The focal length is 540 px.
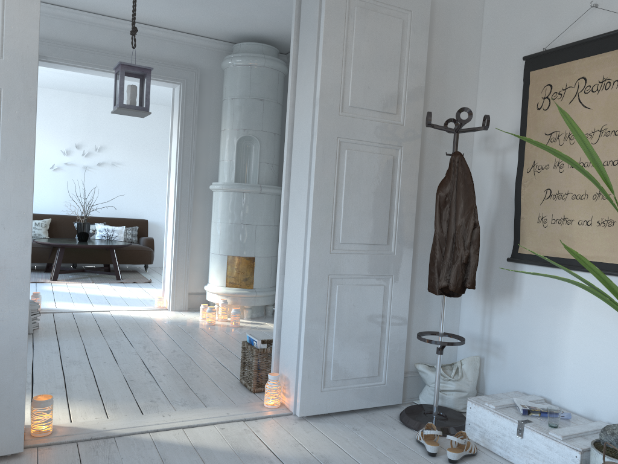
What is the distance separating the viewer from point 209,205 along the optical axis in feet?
18.7

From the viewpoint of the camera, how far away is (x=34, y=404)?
2.38 metres

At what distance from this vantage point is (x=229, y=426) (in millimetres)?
2673

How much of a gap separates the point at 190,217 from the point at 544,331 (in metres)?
3.75

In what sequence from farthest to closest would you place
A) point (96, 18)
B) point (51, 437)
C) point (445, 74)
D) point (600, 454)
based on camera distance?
point (96, 18) > point (445, 74) > point (51, 437) > point (600, 454)

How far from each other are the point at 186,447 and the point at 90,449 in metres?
0.41

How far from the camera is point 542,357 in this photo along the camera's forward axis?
9.25ft

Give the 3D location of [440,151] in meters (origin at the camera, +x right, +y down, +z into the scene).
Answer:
(0.79, -0.54, 3.20)

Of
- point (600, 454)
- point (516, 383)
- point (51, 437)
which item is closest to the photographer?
point (600, 454)

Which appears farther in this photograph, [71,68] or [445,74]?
[71,68]

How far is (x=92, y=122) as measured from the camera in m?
8.77

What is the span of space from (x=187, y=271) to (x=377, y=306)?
10.1ft

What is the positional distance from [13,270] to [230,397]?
56.1 inches

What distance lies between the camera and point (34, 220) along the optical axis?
8132 mm

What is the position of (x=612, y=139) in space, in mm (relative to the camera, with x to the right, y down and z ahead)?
(1407, -473, 2483)

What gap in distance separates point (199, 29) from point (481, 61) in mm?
3029

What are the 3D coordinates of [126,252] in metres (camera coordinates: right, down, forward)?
(-2.80, 0.16, 8.21)

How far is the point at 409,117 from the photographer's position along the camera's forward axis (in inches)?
117

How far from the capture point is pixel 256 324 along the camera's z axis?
5.14 meters

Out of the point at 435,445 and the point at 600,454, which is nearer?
the point at 600,454

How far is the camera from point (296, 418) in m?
2.82

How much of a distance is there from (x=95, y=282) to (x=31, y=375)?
13.4 ft

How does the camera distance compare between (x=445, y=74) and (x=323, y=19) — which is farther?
(x=445, y=74)
